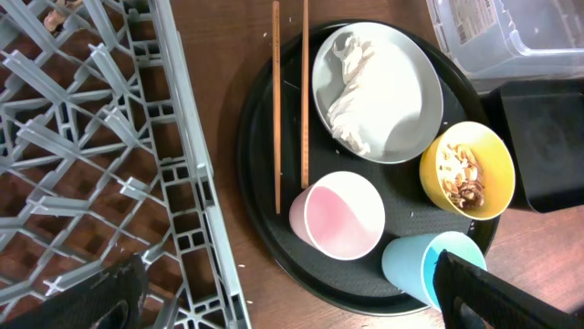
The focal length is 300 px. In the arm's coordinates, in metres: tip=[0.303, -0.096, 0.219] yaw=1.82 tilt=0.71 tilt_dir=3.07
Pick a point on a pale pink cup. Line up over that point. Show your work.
Pale pink cup: at (338, 213)
Going straight down, the gripper lands at: (235, 240)
Offset right in the image ≈ 0.103 m
Offset up in the image ≈ 0.028 m
Image right, in the arm's axes = (cos(yaw), sin(yaw)) = (cos(1.82), sin(1.82)) = (-0.247, 0.969)
Image up, in the arm's axes = (-sin(yaw), cos(yaw)) = (-0.969, -0.247)
Move = offset right × image right + offset up × image up = 0.103 × (-0.247, 0.969) + 0.028 × (-0.969, -0.247) = (-0.053, 0.093) m
Goal = tip + move = (0.303, -0.096) + (-0.053, 0.093) = (0.250, -0.003) m
Distance to move = √((-0.053)² + 0.093²) = 0.107 m
Lined up before moving (within 0.02 m)? 0.107 ≥ 0.02, so no
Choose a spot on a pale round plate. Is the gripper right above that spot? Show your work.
Pale round plate: at (398, 141)
Going straight down, the gripper lands at: (235, 240)
Offset right in the image ≈ 0.203 m
Offset up in the image ≈ 0.125 m
Image right, in the arm's axes = (cos(yaw), sin(yaw)) = (cos(1.82), sin(1.82)) = (-0.247, 0.969)
Image up, in the arm's axes = (-sin(yaw), cos(yaw)) = (-0.969, -0.247)
Move = offset right × image right + offset up × image up = 0.203 × (-0.247, 0.969) + 0.125 × (-0.969, -0.247) = (-0.171, 0.166) m
Goal = tip + move = (0.303, -0.096) + (-0.171, 0.166) = (0.132, 0.070) m
Distance to move = √((-0.171)² + 0.166²) = 0.238 m
Lined up (within 0.02 m)? 0.238 ≥ 0.02, so no
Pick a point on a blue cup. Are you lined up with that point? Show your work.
Blue cup: at (412, 251)
Going straight down, the gripper lands at: (235, 240)
Offset right in the image ≈ 0.176 m
Offset up in the image ≈ -0.010 m
Image right, in the arm's axes = (cos(yaw), sin(yaw)) = (cos(1.82), sin(1.82)) = (-0.247, 0.969)
Image up, in the arm's axes = (-sin(yaw), cos(yaw)) = (-0.969, -0.247)
Move = offset right × image right + offset up × image up = 0.176 × (-0.247, 0.969) + (-0.010) × (-0.969, -0.247) = (-0.034, 0.173) m
Goal = tip + move = (0.303, -0.096) + (-0.034, 0.173) = (0.269, 0.077) m
Distance to move = √((-0.034)² + 0.173²) = 0.176 m
Lined up (within 0.02 m)? 0.176 ≥ 0.02, so no
